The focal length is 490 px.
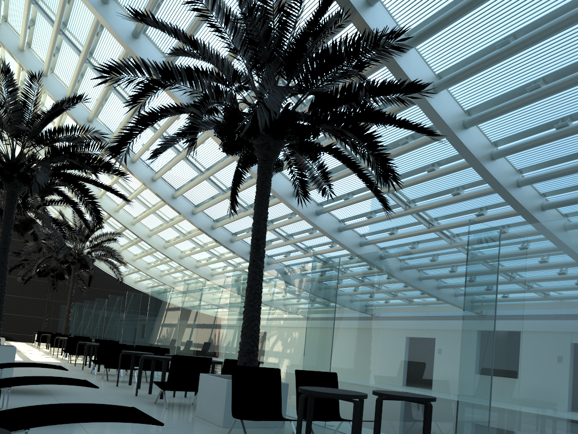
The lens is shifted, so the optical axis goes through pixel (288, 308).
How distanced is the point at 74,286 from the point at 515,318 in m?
22.6

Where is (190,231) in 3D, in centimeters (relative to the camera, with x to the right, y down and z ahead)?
(-448, -349, 2239)

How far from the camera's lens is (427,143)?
33.6 feet

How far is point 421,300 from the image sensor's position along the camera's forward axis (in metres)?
6.21

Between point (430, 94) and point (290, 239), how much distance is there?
9.37m

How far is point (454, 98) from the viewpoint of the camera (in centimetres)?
940

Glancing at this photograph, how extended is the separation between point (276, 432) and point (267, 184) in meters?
3.80

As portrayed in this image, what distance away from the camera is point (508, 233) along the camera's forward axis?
208 inches

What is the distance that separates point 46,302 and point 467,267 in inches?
1208

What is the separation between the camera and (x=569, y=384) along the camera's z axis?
4.54 m

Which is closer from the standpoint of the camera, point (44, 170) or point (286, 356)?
point (286, 356)

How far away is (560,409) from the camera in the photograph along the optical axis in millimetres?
4579

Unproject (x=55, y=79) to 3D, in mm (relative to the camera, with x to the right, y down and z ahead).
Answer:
(-7968, -7819, 16801)

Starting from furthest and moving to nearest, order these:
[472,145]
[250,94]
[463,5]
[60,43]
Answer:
[60,43] > [250,94] > [472,145] > [463,5]

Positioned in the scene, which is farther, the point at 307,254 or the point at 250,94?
the point at 307,254

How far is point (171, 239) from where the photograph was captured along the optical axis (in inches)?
966

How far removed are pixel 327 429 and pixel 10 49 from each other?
16616 mm

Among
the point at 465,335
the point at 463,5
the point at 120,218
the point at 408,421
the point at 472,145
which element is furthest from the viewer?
the point at 120,218

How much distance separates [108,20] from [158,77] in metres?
6.70

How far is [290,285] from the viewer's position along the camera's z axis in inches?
351

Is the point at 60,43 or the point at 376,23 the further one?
the point at 60,43

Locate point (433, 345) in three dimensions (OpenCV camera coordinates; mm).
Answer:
(1746, 446, 5956)

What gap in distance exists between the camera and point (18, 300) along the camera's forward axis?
3257 cm
